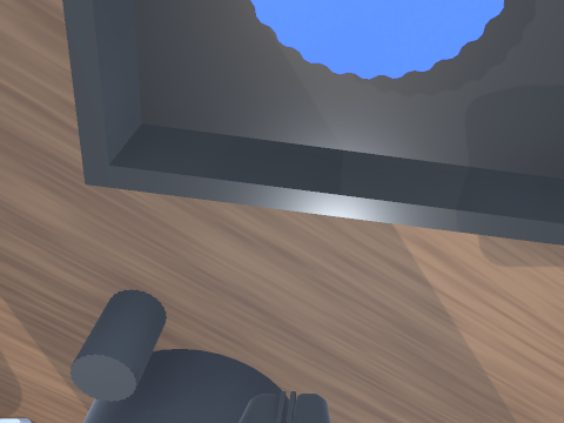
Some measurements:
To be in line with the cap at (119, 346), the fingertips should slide 5.0 centimeters left.
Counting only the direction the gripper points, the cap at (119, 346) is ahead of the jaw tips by 3.5 centimeters.
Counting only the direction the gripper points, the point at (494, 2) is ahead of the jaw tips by 1.6 centimeters.
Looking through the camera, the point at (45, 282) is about 19.5 centimeters away.
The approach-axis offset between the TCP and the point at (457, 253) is 5.2 centimeters.
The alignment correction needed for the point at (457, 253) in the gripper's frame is 4.1 centimeters right and 0.5 centimeters up.
